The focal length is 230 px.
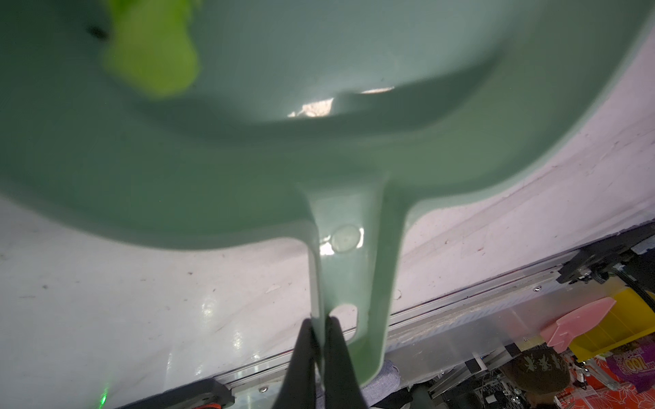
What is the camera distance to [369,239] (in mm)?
77

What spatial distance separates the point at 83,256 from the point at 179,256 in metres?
0.031

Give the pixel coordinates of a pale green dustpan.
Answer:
(319, 159)

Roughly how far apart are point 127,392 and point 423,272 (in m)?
0.239

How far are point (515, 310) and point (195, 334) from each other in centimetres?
44.3

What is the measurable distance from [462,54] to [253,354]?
0.222 m

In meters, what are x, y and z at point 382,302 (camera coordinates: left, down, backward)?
(-0.022, 0.034, -0.083)

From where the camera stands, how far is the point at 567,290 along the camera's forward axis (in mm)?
372

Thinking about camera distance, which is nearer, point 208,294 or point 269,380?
point 208,294

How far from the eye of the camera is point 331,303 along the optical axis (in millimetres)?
85

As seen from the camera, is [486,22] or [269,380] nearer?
[486,22]

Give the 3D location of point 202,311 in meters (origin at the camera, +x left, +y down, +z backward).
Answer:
(0.066, 0.058, -0.129)

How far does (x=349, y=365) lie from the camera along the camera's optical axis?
0.228ft

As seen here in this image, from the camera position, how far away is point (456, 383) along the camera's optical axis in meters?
0.692

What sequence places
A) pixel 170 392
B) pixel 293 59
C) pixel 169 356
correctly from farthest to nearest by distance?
pixel 170 392 → pixel 169 356 → pixel 293 59

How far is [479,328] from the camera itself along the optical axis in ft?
1.236

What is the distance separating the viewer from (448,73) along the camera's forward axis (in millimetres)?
70

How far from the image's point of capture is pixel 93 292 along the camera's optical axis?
98mm
